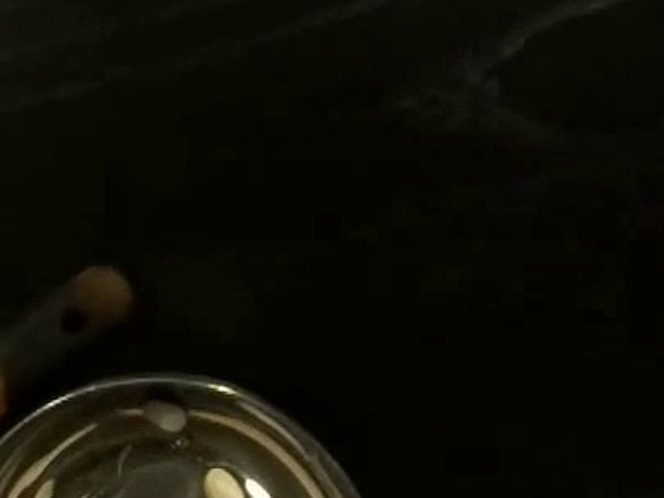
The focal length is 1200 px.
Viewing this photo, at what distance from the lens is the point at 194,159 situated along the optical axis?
36.4 centimetres

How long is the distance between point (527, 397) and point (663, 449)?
44 mm

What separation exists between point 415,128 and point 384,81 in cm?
1.7

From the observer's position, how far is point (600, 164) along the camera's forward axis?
374 mm

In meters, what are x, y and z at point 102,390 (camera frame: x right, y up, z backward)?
(-0.067, -0.041, -0.348)

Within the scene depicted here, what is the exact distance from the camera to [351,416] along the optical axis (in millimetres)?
381

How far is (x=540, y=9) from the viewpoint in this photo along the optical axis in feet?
1.20

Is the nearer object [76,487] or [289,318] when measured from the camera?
[76,487]

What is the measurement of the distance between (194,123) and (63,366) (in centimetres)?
8.4

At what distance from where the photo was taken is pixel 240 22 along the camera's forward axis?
35.9 cm

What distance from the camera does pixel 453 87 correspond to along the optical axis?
36.8 cm

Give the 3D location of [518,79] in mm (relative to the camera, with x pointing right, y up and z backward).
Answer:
(51, 47, -369)

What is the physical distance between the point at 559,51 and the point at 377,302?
0.09 meters

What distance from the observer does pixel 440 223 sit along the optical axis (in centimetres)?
37.3

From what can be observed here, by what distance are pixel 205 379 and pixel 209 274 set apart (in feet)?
0.11

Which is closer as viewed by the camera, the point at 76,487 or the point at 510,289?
the point at 76,487

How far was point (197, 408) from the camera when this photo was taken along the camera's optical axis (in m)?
0.35

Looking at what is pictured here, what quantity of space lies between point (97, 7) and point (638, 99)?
0.512 ft

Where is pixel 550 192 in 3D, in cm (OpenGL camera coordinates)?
(6.1, 1.5, -37.4)

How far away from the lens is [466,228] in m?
0.37
